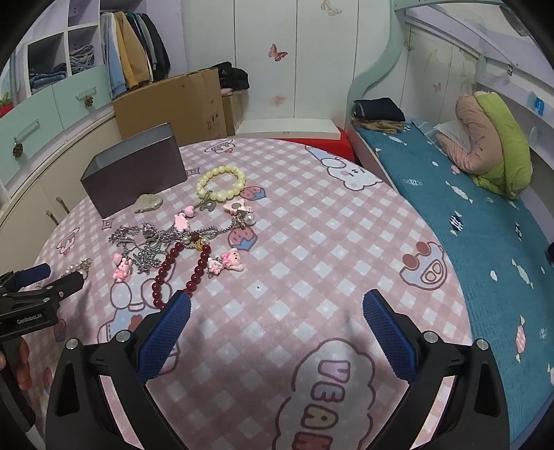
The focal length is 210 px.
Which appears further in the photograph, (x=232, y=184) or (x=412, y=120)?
(x=412, y=120)

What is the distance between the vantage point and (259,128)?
4.010 ft

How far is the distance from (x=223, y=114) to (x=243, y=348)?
1.23 meters

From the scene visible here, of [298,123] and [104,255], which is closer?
[104,255]

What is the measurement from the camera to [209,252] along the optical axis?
0.18 meters

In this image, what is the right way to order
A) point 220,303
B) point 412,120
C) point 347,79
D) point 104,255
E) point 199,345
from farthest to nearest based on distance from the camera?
1. point 412,120
2. point 347,79
3. point 104,255
4. point 220,303
5. point 199,345

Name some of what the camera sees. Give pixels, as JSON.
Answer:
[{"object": "blue cover", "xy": [467, 215]}, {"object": "red bracelet", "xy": [180, 270]}]

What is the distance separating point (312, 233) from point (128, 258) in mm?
184

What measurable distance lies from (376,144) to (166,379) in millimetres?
1209

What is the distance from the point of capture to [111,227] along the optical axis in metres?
0.21

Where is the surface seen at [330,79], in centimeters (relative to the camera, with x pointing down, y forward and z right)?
(-103.3, 114.4, 35.4)

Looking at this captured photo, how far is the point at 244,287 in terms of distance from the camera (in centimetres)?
15.9

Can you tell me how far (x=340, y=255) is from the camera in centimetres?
17.6

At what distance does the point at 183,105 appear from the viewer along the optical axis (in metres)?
0.67

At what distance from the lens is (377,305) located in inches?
3.65

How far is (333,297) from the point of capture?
0.493ft

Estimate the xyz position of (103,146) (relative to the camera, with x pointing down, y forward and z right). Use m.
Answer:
(-0.378, 0.653, -0.779)
